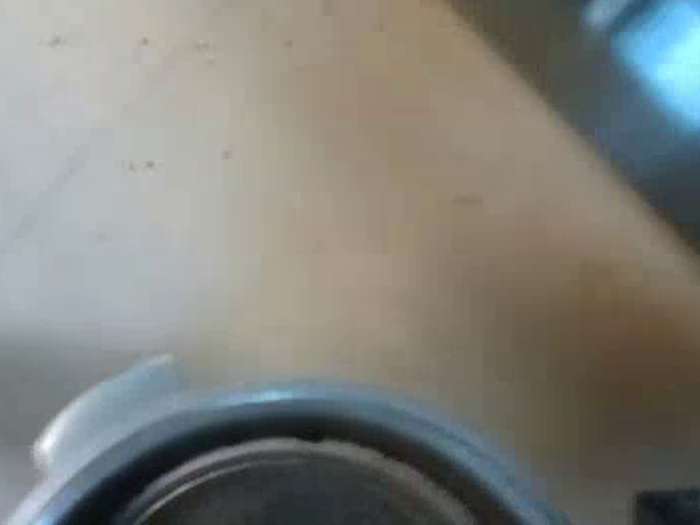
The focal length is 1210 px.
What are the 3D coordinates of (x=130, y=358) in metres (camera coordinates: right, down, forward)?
(-0.042, 0.019, 0.232)

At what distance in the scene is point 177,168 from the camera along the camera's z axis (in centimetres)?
23.1

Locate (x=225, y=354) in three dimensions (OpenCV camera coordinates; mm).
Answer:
(-24, 18, 234)

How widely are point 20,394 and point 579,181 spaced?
0.12 metres

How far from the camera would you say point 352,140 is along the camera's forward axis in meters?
0.23

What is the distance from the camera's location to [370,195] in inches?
9.25

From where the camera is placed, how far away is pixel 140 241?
0.23 meters

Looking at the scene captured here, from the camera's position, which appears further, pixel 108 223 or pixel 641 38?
pixel 108 223

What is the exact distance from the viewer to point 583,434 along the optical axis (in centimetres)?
24.1

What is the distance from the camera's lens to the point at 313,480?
0.12m

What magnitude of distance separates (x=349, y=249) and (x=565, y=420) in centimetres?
5.4

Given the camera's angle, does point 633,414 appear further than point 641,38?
Yes

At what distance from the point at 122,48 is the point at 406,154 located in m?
0.06

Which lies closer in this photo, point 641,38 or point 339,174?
point 641,38

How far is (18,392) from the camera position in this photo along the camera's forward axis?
0.23m

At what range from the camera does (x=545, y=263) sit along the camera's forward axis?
0.782ft

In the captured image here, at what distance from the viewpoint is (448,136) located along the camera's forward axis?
236 millimetres

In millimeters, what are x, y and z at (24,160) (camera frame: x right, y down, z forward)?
(-61, -19, 229)

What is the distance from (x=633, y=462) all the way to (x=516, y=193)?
58 mm
